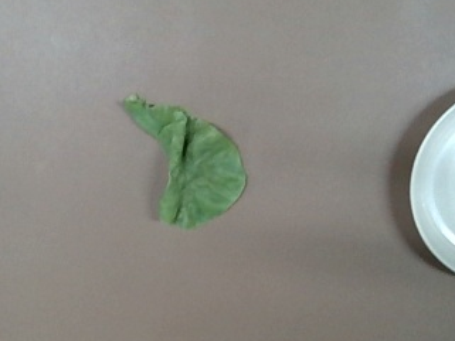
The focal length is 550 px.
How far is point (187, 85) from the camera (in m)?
0.54
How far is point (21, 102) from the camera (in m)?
0.55
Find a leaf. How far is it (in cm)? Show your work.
Position in the image: (206, 178)
Opposite edges: (174, 106), (210, 218)
Size in pixels = √((210 - 174)² + (218 - 106)²) = 118 px
Actual size ≈ 11.7 cm
Distance = focal length × actual size / size in pixels = 550 × 11.7 / 118 = 54.5 cm
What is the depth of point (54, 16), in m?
0.54
